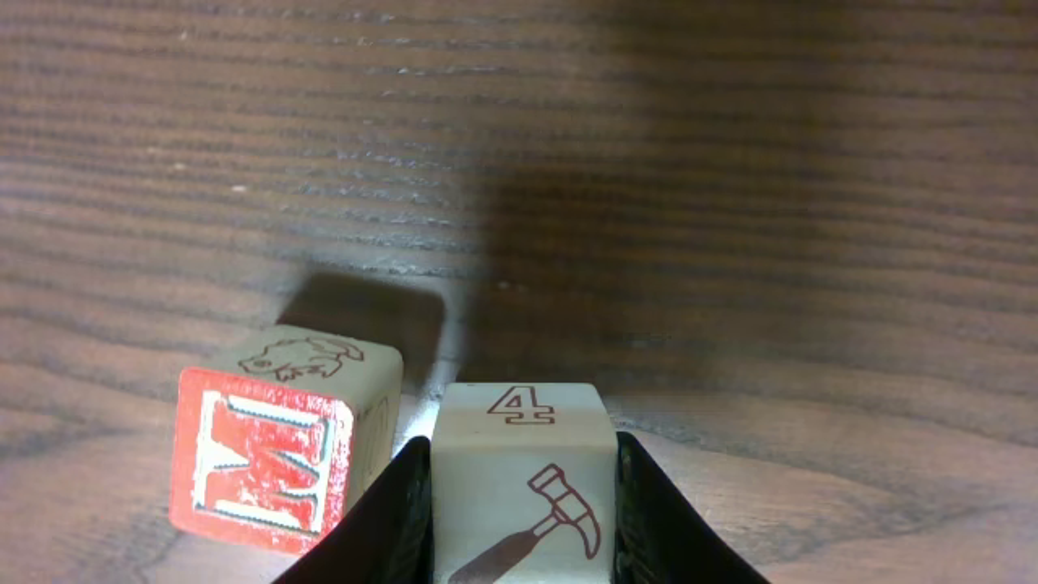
Reading the image from right to left, which do you come to first, the white block at pixel x=524, y=437 or the red-stroke block at pixel x=265, y=432?
(A) the red-stroke block
(B) the white block
B
Suppose each object is pasted where the other one was. Is the white block at pixel x=524, y=437 now to the left or right of the whitish block at pixel x=289, y=403?
(A) left
(B) right
A
If this photo were flipped left to right, which half would the whitish block at pixel x=289, y=403 appear in, right or left?
(A) left
(B) right
B
